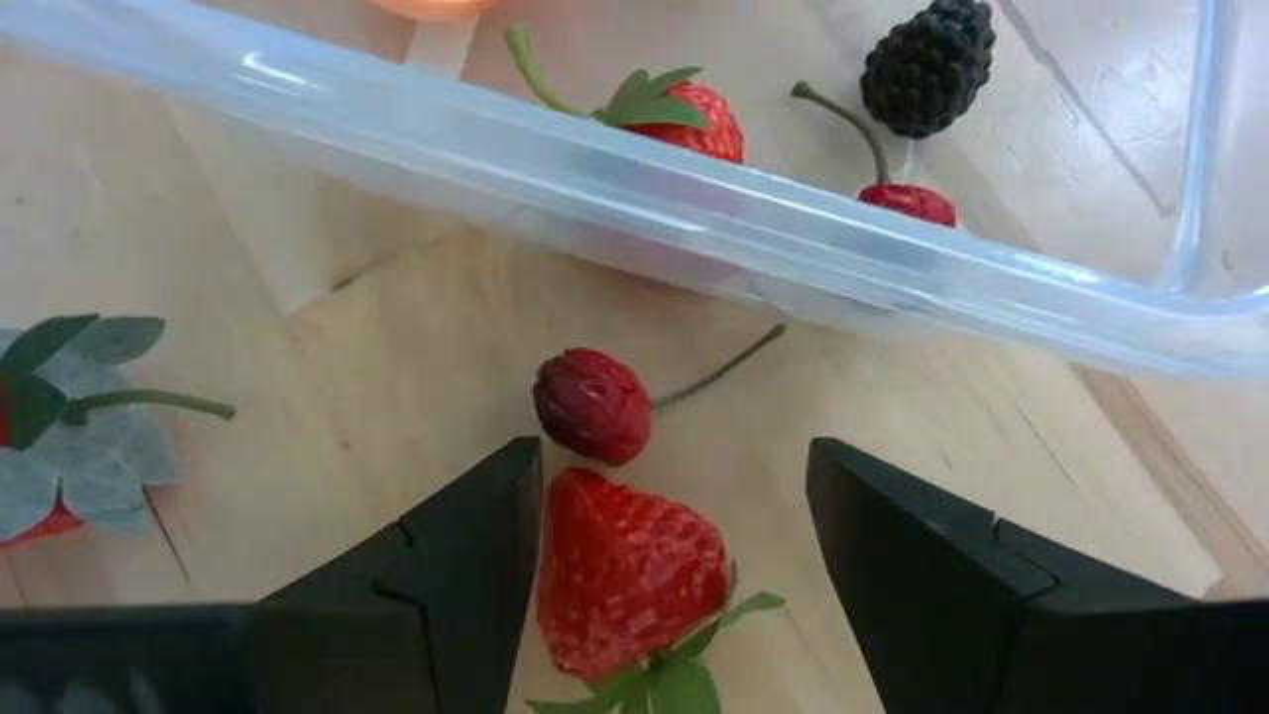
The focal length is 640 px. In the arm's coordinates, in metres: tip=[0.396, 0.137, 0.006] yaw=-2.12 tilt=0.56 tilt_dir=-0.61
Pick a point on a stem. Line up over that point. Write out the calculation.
Stem: at (718, 373)
Where the gripper would land: (682, 471)
Error right in the image ≈ 0.007 m
Error up in the image ≈ 0.019 m
Image right, in the arm's axes = (cos(yaw), sin(yaw)) = (cos(-2.12), sin(-2.12)) = (-0.522, -0.853)
Image up, in the arm's axes = (-sin(yaw), cos(yaw)) = (0.853, -0.522)
Move = error right · image right + error up · image up = 0.007 · (-0.522, -0.853) + 0.019 · (0.853, -0.522) = (0.013, -0.016) m
Target = tip + move = (0.396, 0.137) + (0.013, -0.016) = (0.409, 0.121) m
Length of the move = √(0.013² + (-0.016)²) = 0.021 m
Already lined up (within 0.02 m)? 0.021 ≥ 0.02, so no
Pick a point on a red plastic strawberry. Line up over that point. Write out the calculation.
Red plastic strawberry: at (625, 572)
Where the gripper would land: (682, 471)
Error right in the image ≈ -0.012 m
Error up in the image ≈ -0.017 m
Image right, in the arm's axes = (cos(yaw), sin(yaw)) = (cos(-2.12), sin(-2.12)) = (-0.522, -0.853)
Image up, in the arm's axes = (-sin(yaw), cos(yaw)) = (0.853, -0.522)
Move = error right · image right + error up · image up = -0.012 · (-0.522, -0.853) + (-0.017) · (0.853, -0.522) = (-0.008, 0.019) m
Target = tip + move = (0.396, 0.137) + (-0.008, 0.019) = (0.388, 0.156) m
Length of the move = √((-0.008)² + 0.019²) = 0.021 m
Already lined up (within 0.02 m)? 0.021 ≥ 0.02, so no
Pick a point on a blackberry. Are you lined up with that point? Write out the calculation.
Blackberry: at (930, 66)
Where the gripper would land: (682, 471)
Error right in the image ≈ 0.047 m
Error up in the image ≈ 0.077 m
Image right, in the arm's axes = (cos(yaw), sin(yaw)) = (cos(-2.12), sin(-2.12)) = (-0.522, -0.853)
Image up, in the arm's axes = (-sin(yaw), cos(yaw)) = (0.853, -0.522)
Move = error right · image right + error up · image up = 0.047 · (-0.522, -0.853) + 0.077 · (0.853, -0.522) = (0.041, -0.080) m
Target = tip + move = (0.396, 0.137) + (0.041, -0.080) = (0.437, 0.057) m
Length of the move = √(0.041² + (-0.080)²) = 0.090 m
Lined up (within 0.02 m)? 0.090 ≥ 0.02, so no
